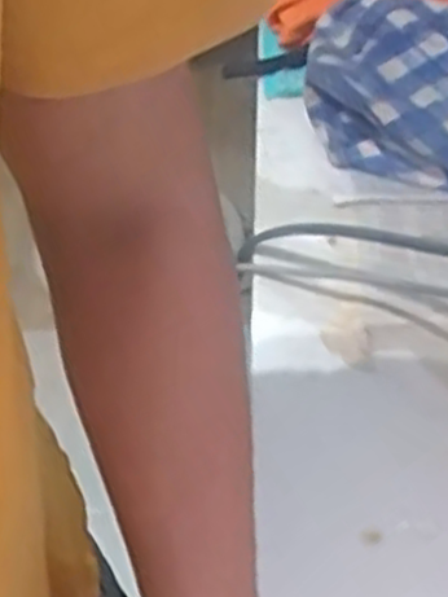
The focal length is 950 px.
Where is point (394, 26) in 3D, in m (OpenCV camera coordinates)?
(0.132, -0.209, 0.735)

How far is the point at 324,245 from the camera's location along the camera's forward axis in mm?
710

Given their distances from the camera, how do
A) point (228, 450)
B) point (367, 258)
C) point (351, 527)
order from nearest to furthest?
point (228, 450) < point (351, 527) < point (367, 258)

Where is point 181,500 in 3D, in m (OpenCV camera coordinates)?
(-0.019, 0.091, 0.424)

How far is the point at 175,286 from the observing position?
402 millimetres

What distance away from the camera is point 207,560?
0.428m

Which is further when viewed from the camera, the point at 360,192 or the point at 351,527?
the point at 360,192

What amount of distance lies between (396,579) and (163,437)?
7.54 inches

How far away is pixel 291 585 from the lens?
53.7 cm

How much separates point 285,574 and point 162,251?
9.42 inches

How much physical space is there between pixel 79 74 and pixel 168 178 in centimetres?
7.5

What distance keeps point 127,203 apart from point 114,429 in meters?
0.108

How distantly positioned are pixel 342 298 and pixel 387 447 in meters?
0.129

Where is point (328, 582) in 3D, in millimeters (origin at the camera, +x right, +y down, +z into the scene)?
(60, 163, 534)

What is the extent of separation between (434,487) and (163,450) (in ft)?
0.698

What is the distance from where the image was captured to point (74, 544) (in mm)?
554

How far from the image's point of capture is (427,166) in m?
0.725

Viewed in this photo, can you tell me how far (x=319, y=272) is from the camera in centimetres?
69.2

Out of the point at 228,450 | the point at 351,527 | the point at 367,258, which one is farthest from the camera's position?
the point at 367,258

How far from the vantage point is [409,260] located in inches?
26.88

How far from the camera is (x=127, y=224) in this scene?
15.20 inches

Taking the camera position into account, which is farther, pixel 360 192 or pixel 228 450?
pixel 360 192
